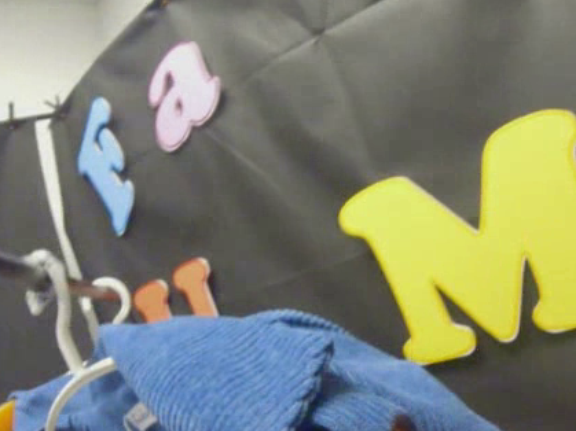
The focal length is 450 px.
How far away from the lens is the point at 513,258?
482 millimetres

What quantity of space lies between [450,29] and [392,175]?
25.0cm

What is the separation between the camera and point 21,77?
167.5 centimetres

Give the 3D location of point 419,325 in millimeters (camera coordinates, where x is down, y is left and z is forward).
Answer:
(174, -181, 571)

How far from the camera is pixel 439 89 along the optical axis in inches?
21.27

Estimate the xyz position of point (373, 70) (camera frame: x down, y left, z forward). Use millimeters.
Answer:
(-243, -116, 603)

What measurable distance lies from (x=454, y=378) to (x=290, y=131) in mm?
497

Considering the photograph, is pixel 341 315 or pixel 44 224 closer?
pixel 341 315

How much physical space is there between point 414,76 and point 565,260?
0.343 metres

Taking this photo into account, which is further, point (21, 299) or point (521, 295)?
point (21, 299)

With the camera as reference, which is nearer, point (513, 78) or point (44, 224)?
point (513, 78)

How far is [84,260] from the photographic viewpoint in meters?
1.160

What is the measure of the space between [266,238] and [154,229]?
326 mm

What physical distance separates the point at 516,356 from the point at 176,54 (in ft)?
2.934

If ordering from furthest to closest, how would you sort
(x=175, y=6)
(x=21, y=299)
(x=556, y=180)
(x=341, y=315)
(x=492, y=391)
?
(x=21, y=299) → (x=175, y=6) → (x=341, y=315) → (x=492, y=391) → (x=556, y=180)

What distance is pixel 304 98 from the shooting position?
682 mm

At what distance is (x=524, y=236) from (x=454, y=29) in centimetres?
33.3

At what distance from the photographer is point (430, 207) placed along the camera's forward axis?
21.58 inches

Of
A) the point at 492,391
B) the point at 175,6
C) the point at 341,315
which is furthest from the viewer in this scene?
the point at 175,6

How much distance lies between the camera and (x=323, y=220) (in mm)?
665

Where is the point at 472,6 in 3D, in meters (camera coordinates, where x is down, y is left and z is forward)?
(-0.337, -0.233, 0.502)

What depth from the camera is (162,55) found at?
901mm

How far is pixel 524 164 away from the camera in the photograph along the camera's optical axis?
466 millimetres
